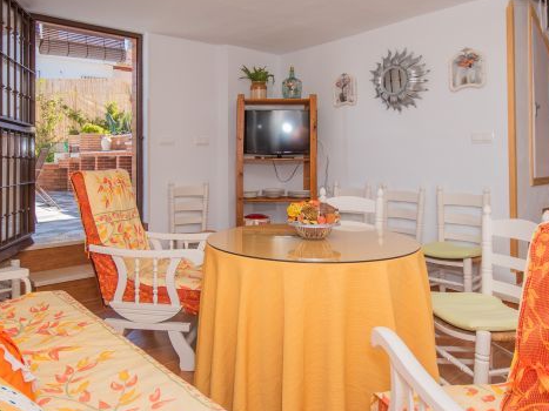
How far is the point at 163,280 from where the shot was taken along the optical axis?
2605 millimetres

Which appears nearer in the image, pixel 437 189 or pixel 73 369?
pixel 73 369

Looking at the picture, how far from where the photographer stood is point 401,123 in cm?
449

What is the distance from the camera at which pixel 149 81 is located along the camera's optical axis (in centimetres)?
487

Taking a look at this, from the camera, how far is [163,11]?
4.15m

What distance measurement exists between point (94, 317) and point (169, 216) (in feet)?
9.95

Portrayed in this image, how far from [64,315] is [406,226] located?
3.29 m

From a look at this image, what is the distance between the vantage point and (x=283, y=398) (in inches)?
67.5

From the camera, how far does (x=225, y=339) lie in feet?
6.31

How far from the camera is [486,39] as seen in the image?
3803 millimetres

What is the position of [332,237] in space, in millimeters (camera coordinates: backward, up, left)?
(-2364, -162, -292)

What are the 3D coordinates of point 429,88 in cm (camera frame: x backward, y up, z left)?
(-424, 108, -143)

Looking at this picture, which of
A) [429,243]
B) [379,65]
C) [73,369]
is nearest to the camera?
[73,369]

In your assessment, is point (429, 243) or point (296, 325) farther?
point (429, 243)

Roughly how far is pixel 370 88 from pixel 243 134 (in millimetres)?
1422

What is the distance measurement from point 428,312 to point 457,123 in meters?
2.64

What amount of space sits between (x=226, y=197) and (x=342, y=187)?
1.34m

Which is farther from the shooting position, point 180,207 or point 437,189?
point 180,207

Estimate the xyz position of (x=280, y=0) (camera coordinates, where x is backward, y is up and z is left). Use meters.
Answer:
(-3.86, 1.71, -0.05)

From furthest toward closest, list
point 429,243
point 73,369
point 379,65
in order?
point 379,65, point 429,243, point 73,369

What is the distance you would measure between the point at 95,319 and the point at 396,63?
144 inches

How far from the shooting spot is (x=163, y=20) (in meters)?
4.43

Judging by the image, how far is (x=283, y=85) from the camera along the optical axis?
17.3 feet
